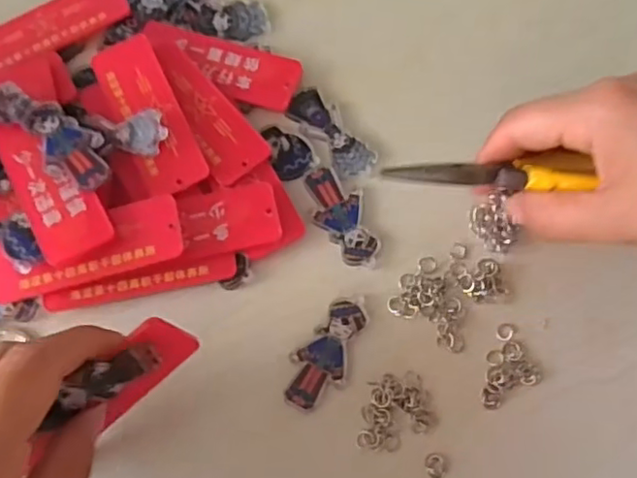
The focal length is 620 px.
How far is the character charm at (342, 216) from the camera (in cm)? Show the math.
Edge pixels: (321, 167), (360, 266)
Actual size ≈ 5.0 cm
Apparent size = √((360 - 321)² + (266 - 167)²) = 106 px
Distance = focal length · actual size / apparent size = 620 · 5.0 / 106 = 29.2 cm
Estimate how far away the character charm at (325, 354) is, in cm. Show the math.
Edge pixels: (362, 302), (285, 402)
Actual size ≈ 5.4 cm
Apparent size = √((362 - 285)² + (402 - 302)²) = 126 px
Distance = focal length · actual size / apparent size = 620 · 5.4 / 126 = 26.6 cm
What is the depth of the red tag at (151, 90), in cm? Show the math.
Edge pixels: (107, 48), (174, 194)
Actual size ≈ 7.6 cm
Apparent size = √((174 - 107)² + (194 - 48)²) = 161 px
Distance = focal length · actual size / apparent size = 620 · 7.6 / 161 = 29.3 cm
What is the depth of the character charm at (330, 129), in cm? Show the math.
Edge pixels: (295, 95), (366, 175)
Actual size ≈ 5.2 cm
Apparent size = √((366 - 295)² + (175 - 95)²) = 107 px
Distance = focal length · actual size / apparent size = 620 · 5.2 / 107 = 30.1 cm
